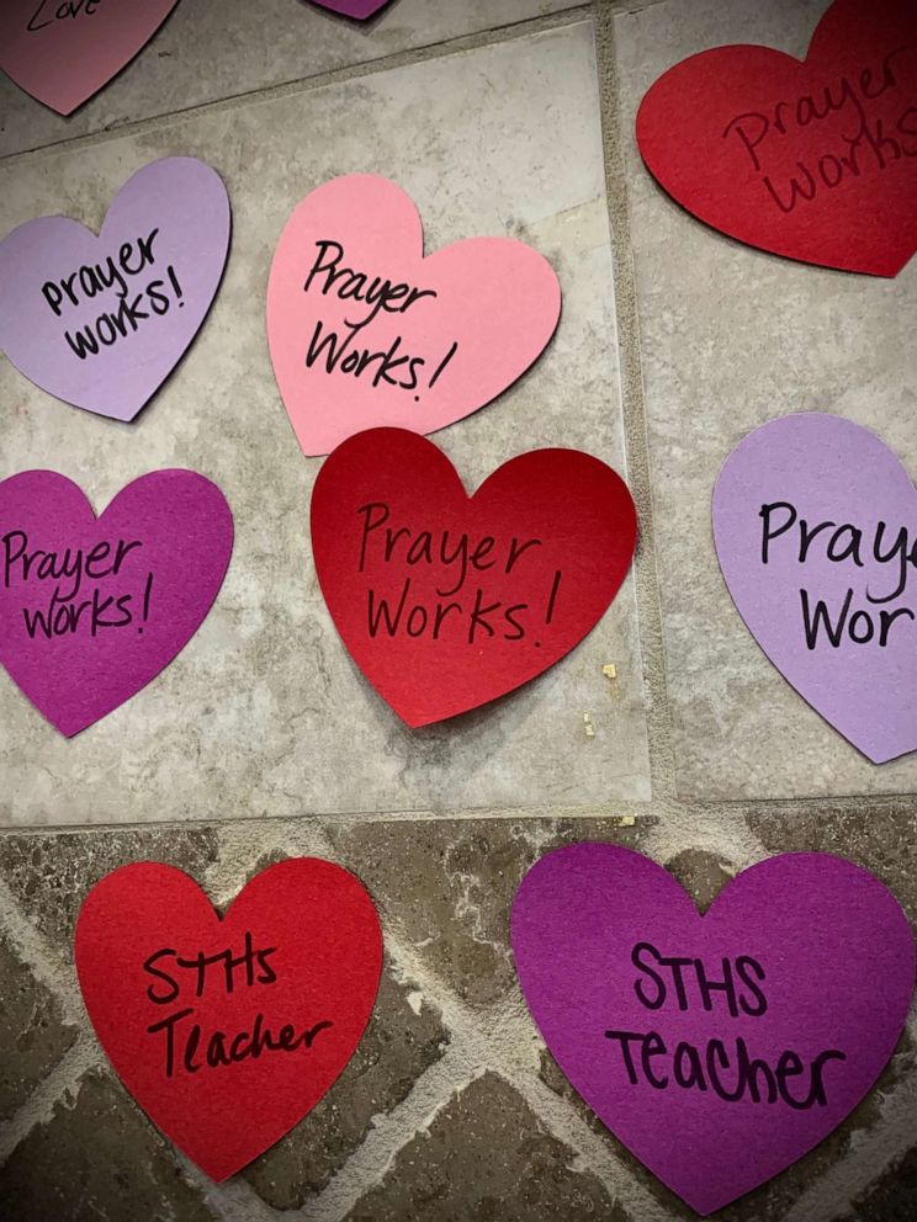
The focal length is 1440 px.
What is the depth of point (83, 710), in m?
0.395
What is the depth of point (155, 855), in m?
0.388
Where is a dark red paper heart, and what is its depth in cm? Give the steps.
Position in the image: (492, 584)
Edges: (319, 577), (632, 554)
Apparent size = √((632 - 319)² + (577 - 554)²) = 314 px
Real size ≈ 7.9 cm
Depth = focal length · real size / apparent size = 1440 · 7.9 / 314 = 36.2 cm
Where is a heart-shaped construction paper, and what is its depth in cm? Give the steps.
Position in the image: (228, 998)
Edges: (110, 1060), (376, 919)
Apparent size = √((376 - 110)² + (1060 - 919)²) = 301 px
Real size ≈ 7.8 cm
Depth = focal length · real size / apparent size = 1440 · 7.8 / 301 = 37.3 cm
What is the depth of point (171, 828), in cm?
38.8
